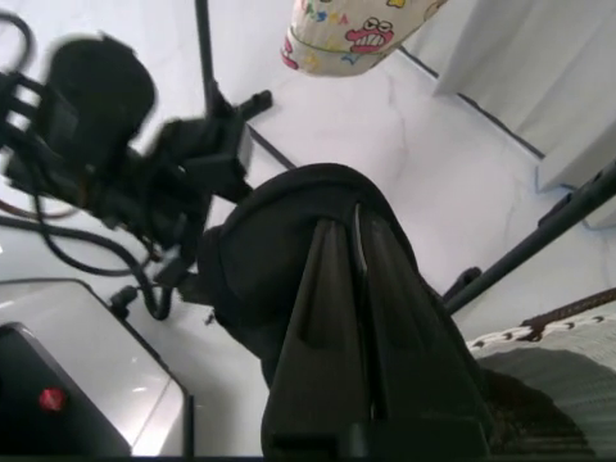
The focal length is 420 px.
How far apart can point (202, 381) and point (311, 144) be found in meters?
0.636

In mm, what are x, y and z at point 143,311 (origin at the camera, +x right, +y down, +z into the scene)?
(-335, 163, 846)

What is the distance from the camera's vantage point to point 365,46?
41.6 centimetres

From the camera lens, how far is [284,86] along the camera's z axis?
1.185 m

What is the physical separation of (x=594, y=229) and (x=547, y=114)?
32.2 cm

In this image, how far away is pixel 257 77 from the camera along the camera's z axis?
1.192 m

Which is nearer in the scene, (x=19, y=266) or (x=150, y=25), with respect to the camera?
(x=19, y=266)

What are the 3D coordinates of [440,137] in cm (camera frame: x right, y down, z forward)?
(37.1, -26.0, 115.6)

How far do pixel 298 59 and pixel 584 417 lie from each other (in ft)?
2.287

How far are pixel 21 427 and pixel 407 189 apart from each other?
89.4 cm

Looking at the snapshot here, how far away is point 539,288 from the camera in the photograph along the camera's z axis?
970mm

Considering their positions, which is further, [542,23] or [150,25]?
[150,25]

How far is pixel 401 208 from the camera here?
1036 millimetres

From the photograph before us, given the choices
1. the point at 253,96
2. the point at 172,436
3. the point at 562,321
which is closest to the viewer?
the point at 562,321

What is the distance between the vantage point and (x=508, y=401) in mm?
730

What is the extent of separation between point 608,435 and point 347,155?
0.785 meters

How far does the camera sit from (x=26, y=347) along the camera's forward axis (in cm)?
55.5

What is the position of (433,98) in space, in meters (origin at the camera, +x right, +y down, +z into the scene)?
(0.371, -0.395, 1.226)

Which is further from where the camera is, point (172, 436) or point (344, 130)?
point (344, 130)

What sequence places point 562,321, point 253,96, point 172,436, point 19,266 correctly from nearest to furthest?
point 562,321
point 172,436
point 19,266
point 253,96

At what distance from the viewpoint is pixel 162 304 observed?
828mm

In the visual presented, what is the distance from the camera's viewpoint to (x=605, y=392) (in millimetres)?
598

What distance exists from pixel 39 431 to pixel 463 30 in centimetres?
116.5
